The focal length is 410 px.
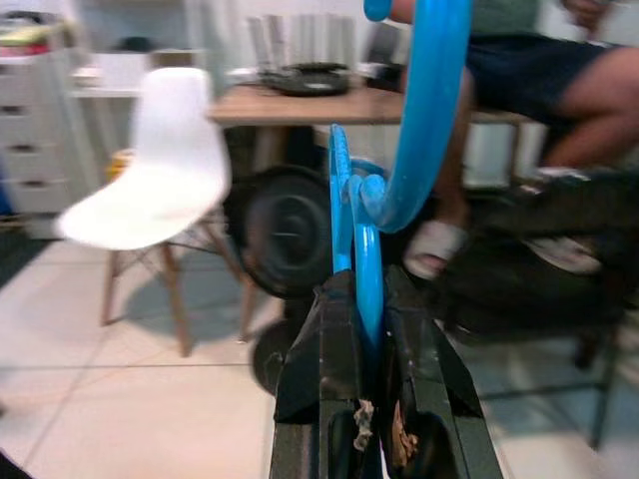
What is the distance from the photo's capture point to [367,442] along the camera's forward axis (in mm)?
62

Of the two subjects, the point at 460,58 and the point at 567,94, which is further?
the point at 567,94

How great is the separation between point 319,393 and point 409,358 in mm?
16

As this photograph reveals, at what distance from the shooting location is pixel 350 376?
63mm

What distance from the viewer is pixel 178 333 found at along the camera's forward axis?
1.187 metres

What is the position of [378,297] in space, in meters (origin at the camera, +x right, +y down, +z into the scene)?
(0.012, 0.012, 0.080)

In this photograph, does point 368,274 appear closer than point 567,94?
Yes

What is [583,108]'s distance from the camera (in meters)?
0.892

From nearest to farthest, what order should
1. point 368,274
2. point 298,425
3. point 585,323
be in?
point 298,425
point 368,274
point 585,323

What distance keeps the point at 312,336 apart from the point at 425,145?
38 millimetres

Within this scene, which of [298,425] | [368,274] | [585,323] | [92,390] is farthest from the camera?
[92,390]

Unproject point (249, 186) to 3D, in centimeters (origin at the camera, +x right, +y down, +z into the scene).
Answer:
(-16.7, -11.5, 96.0)

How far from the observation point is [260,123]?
97.1cm

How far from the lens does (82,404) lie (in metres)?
1.042

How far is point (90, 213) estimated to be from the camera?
3.631 feet

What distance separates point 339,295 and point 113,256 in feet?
4.125

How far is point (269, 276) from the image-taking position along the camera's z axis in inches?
37.77

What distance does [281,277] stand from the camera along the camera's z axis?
3.125 ft

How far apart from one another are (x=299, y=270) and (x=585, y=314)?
622 millimetres

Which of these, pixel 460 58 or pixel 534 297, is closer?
pixel 460 58

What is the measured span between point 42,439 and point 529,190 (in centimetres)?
120.4

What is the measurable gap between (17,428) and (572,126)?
150.5 cm

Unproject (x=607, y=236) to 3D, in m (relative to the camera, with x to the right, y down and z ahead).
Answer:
(0.553, 0.003, 0.774)
